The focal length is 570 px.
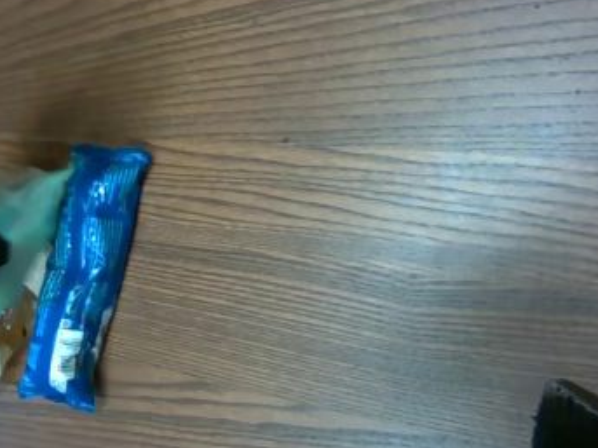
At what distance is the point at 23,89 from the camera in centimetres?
44.1

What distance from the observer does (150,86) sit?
0.399m

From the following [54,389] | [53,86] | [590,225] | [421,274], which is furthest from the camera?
[53,86]

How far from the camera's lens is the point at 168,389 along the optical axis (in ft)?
1.310

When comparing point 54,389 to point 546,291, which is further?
point 54,389

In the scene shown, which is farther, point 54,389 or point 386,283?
point 54,389

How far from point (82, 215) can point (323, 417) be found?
20.7 centimetres

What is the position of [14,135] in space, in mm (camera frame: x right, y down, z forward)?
(-234, -73, 444)

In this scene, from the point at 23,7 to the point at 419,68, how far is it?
0.325 m

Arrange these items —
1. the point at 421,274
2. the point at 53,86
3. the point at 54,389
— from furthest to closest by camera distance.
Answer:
1. the point at 53,86
2. the point at 54,389
3. the point at 421,274

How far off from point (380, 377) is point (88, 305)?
200 millimetres

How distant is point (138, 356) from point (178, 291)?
0.059m

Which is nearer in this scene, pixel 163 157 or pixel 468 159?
pixel 468 159

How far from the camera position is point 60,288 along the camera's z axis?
384mm

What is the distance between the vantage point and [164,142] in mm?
396

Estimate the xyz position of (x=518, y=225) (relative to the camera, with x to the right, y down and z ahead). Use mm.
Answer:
(120, 1, 321)

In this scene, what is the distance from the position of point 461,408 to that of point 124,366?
0.234 meters

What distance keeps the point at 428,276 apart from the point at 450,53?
0.428 feet

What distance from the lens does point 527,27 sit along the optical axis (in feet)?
1.041

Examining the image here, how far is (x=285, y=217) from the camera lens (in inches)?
14.45

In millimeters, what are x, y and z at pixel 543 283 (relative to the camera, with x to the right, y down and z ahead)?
(132, 32, 318)

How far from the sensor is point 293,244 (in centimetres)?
36.6

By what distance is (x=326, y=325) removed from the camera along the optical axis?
359mm
